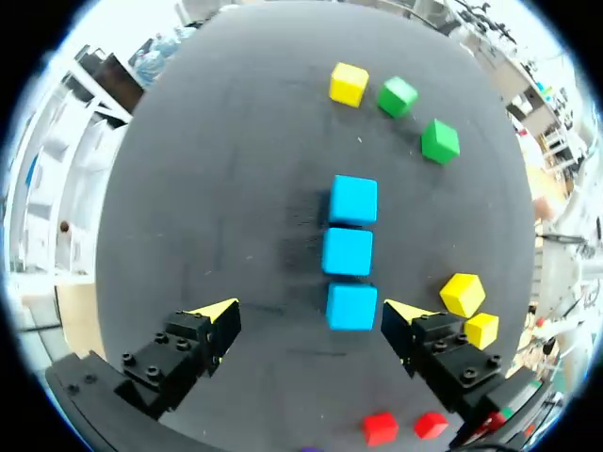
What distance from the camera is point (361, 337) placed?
0.150 meters

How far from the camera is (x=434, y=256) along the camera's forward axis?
0.160 meters

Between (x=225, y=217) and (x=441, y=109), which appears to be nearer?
(x=225, y=217)

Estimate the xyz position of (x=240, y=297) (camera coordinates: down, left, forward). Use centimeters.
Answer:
(5.6, 5.8, 15.2)

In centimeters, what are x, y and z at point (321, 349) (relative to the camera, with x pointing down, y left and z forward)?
(10.3, -1.0, 14.8)

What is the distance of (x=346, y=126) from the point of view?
0.565 feet

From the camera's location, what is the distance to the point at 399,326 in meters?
0.079

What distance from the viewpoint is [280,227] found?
160 mm

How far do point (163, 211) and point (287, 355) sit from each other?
0.180 m

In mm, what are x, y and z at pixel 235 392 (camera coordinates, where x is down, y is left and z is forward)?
(162, 76, 138)

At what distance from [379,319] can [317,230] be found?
0.095 m

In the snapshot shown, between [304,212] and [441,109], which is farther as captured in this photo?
[441,109]

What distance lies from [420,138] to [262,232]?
0.188 meters

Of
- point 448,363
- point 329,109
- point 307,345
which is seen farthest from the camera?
point 329,109

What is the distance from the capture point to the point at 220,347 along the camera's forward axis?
7.7 cm

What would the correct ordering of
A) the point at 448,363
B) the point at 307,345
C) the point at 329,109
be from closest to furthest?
the point at 448,363
the point at 307,345
the point at 329,109

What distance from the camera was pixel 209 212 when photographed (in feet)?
0.522

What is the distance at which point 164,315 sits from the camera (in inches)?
5.71

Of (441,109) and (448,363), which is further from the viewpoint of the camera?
(441,109)

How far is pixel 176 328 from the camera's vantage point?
6.0 cm

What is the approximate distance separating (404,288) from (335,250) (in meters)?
0.081

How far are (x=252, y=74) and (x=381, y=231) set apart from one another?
0.233m
